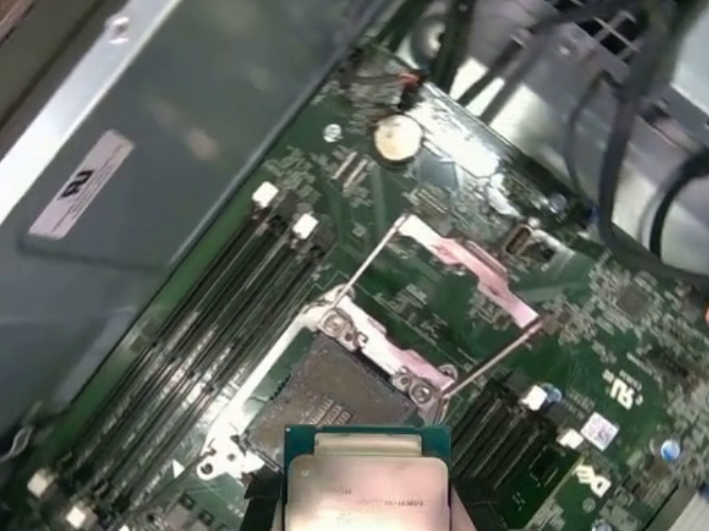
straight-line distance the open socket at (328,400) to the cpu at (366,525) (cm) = 10
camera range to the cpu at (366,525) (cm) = 14
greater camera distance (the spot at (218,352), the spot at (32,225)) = spot at (218,352)
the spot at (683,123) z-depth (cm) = 18
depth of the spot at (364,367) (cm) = 24
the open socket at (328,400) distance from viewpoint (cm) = 24
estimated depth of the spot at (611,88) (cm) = 27
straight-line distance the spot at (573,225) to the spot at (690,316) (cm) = 6
